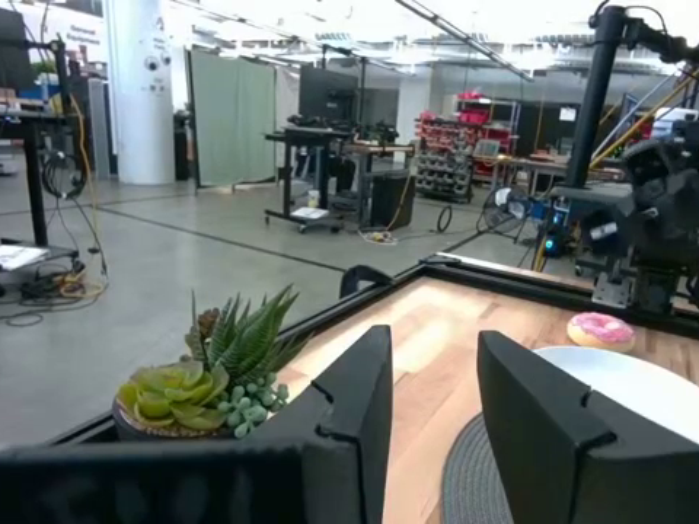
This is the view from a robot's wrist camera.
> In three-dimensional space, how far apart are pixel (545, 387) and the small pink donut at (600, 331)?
Approximately 24.5 inches.
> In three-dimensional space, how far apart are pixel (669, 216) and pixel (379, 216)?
Approximately 174.9 inches.
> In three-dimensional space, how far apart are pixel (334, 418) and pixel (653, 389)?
Approximately 19.0 inches.
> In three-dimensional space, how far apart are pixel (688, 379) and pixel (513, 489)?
Approximately 23.5 inches.
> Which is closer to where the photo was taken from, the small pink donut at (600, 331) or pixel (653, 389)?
Pixel (653, 389) sits closer.
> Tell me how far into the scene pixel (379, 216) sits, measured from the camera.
Its depth is about 193.4 inches.
